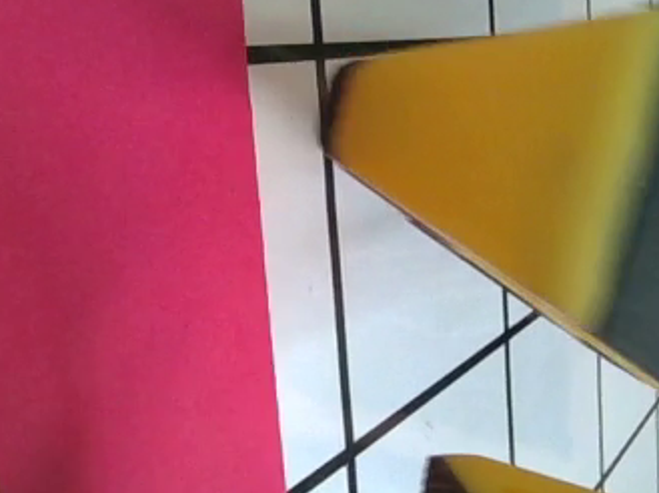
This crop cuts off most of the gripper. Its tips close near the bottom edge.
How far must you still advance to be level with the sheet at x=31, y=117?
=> Looks like 49 millimetres.
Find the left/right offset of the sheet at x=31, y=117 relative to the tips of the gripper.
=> Should be 32 millimetres to the left.
